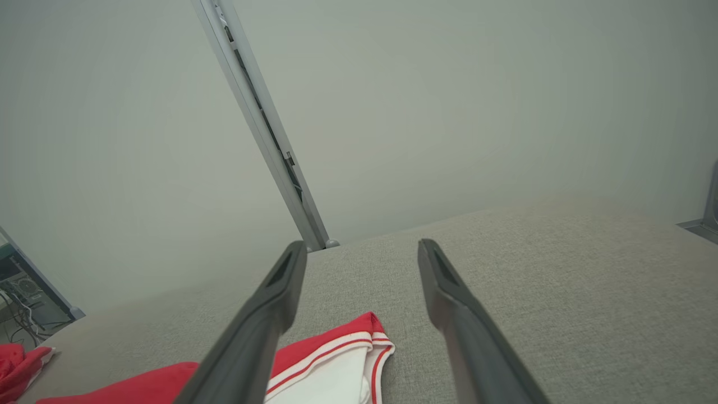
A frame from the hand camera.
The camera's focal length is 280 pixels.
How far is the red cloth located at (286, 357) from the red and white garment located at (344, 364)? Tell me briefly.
Close to 64 mm.
